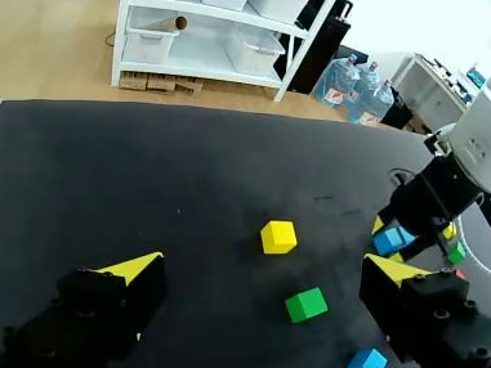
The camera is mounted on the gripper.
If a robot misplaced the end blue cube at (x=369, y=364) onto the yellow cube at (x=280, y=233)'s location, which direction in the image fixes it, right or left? right
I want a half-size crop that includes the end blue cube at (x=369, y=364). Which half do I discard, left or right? left
